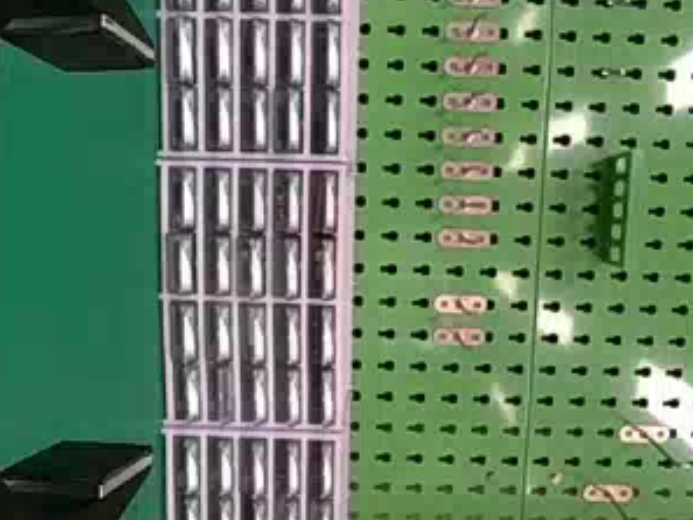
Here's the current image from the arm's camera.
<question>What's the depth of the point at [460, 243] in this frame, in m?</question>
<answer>Approximately 0.742m</answer>
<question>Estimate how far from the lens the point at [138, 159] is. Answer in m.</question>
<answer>Approximately 0.576m</answer>
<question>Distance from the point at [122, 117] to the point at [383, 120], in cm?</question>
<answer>Approximately 35.0cm</answer>
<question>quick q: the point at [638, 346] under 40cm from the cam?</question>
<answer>No</answer>
